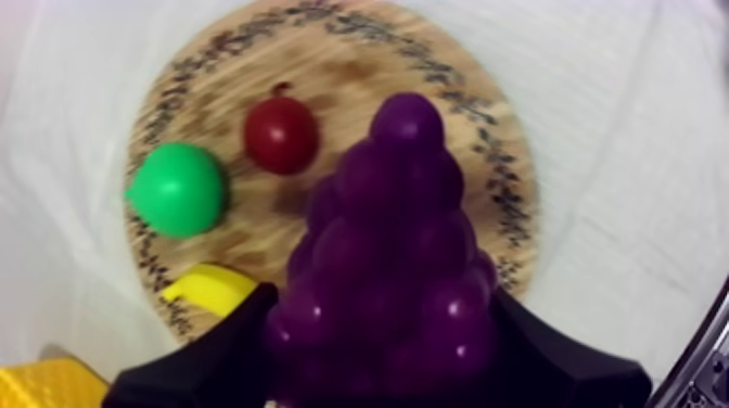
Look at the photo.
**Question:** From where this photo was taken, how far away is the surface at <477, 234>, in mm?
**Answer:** Estimated at 276 mm.

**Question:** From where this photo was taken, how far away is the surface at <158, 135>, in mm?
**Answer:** Estimated at 308 mm.

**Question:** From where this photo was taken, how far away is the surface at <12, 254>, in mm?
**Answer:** Estimated at 377 mm.

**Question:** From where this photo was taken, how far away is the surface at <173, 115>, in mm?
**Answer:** Estimated at 303 mm.

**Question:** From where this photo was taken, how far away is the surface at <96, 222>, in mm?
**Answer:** Estimated at 342 mm.

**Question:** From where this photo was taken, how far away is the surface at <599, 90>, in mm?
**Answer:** Estimated at 253 mm.

